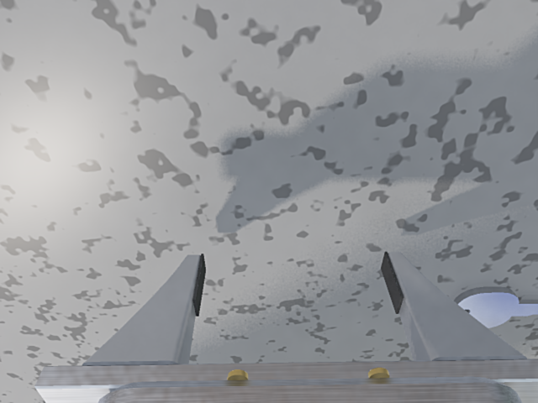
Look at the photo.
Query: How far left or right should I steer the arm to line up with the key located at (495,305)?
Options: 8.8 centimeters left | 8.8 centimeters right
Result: 8.8 centimeters right
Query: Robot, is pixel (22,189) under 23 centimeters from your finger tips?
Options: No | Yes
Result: Yes
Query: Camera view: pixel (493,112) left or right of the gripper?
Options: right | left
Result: right
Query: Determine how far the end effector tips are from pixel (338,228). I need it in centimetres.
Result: 2.1 centimeters
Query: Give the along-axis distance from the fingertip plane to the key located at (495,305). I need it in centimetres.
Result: 0.7 centimeters
